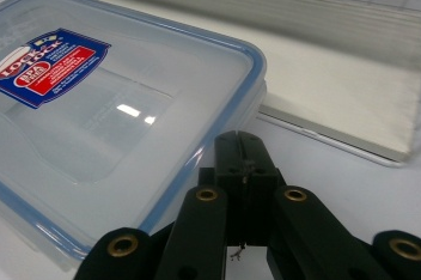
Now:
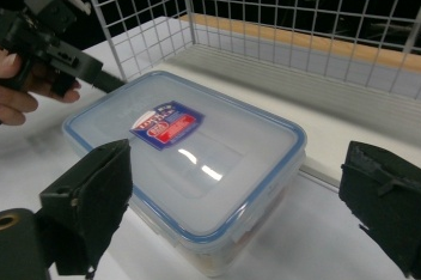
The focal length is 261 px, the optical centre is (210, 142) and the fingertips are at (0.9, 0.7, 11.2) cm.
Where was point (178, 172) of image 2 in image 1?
[67, 140]
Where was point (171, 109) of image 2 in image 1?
[56, 41]
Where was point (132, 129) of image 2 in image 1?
out of view
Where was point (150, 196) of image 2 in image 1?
[17, 190]
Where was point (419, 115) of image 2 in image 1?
[373, 23]
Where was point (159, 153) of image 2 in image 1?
[34, 113]
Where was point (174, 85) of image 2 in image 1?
[62, 6]
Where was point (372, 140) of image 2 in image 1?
[322, 58]
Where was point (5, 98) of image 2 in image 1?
out of view
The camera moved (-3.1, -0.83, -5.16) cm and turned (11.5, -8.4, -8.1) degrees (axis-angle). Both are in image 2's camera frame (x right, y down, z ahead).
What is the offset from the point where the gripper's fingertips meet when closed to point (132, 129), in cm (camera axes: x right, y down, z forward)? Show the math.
Same point in image 1: out of view, so can't triangulate
Estimated depth: about 21.9 cm
Right of the camera = (x - centre x) * depth / focal length = (132 - 210) * 21.9 / 261 = -6.5 cm
Down from the camera = (y - centre y) * depth / focal length = (129 - 142) * 21.9 / 261 = -1.1 cm
From the fingertips = (right, down, depth) - fingertips = (-6.5, -1.1, 21.9) - (0.9, 0.7, 11.2) = (-7.4, -1.8, 10.7) cm
Is that point where the fingertips would close? no
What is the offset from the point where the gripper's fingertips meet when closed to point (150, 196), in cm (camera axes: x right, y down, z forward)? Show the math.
Same point in image 1: (17, 190)
Lens distortion: small
With the camera's turn undone = (17, 190) rotated by (-11.5, 8.4, 8.1) degrees = (56, 215)
Disparity in x = 56 - 150 = -94 px
Pixels from centre = 56 - 210 = -154 px
Depth = (focal length * move right - pixels from centre * move ahead) / disparity = (261 * (-3.1) - (-154) * (-5.16)) / (-94) = (-809.1 - 794.64) / (-94) = -1603.74 / (-94) = 17.1 cm
Right of the camera = (x - centre x) * depth / focal length = (150 - 210) * 17.1 / 261 = -3.9 cm
Down from the camera = (y - centre y) * depth / focal length = (196 - 142) * 17.1 / 261 = 3.5 cm
From the fingertips = (right, down, depth) - fingertips = (-3.9, 3.5, 17.1) - (0.9, 0.7, 11.2) = (-4.8, 2.8, 5.9) cm
Is that point where the fingertips would close? no
